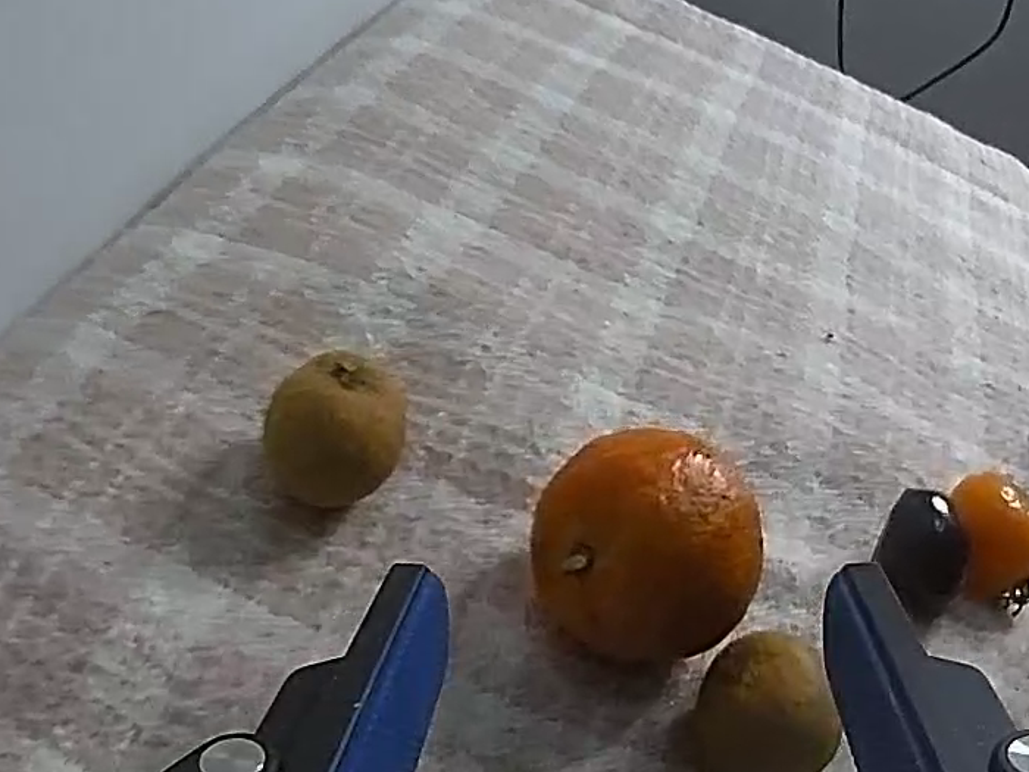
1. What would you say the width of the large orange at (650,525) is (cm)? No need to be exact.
4 cm
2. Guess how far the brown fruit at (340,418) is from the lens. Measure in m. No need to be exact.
0.14 m
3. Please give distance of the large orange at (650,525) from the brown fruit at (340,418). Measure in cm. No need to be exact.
5 cm
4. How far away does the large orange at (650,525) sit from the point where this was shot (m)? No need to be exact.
0.14 m
